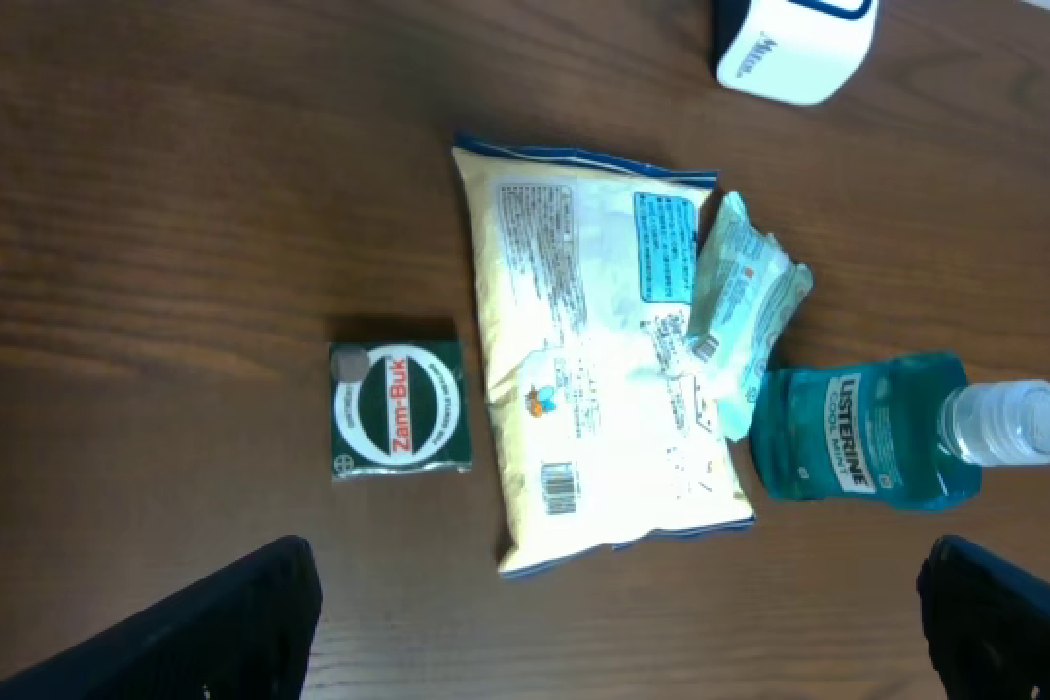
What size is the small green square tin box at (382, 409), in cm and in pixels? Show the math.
Physical size ≈ 6.0 cm
Opposite edges: (332, 411), (468, 408)
Size in the image = √((468 - 332)² + (411 - 408)²) = 136 px
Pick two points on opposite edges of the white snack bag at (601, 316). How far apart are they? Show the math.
Physical size ≈ 19.3 cm
Opposite edges: (583, 152), (626, 541)
Size in the image = √((626 - 583)² + (541 - 152)²) = 391 px
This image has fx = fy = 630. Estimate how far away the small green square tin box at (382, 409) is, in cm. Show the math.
Depth = focal length × physical size / size in the image = 630 × 6.0 / 136 = 27.8 cm
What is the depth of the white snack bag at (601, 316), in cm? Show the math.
Depth = focal length × physical size / size in the image = 630 × 19.3 / 391 = 31.1 cm
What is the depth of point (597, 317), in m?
0.30
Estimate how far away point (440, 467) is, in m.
0.29
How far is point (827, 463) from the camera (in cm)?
32.1
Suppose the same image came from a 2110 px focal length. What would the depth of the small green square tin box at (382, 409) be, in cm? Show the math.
Depth = focal length × physical size / size in the image = 2110 × 6.0 / 136 = 93.1 cm
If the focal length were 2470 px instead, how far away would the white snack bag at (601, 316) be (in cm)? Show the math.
Depth = focal length × physical size / size in the image = 2470 × 19.3 / 391 = 121.9 cm
